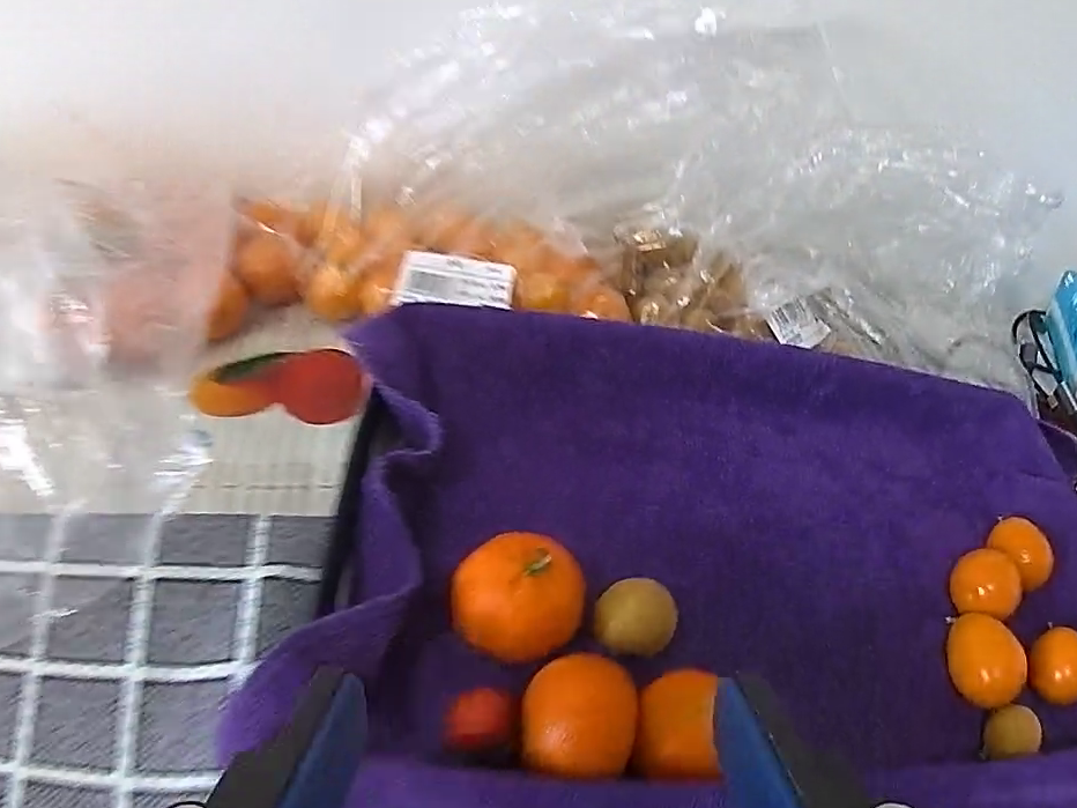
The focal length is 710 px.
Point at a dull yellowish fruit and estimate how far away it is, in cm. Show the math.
Position in the image: (638, 617)
Edge pixels: (594, 617), (677, 617)
Size in pixels = 677 - 594 = 83 px
Real size: about 2.8 cm
Depth = focal length * real size / size in pixels = 710 * 2.8 / 83 = 24.0 cm
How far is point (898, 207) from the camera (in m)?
0.349
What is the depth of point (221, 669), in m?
0.212
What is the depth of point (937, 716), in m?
0.231
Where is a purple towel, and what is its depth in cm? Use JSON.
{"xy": [804, 497], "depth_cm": 29.6}
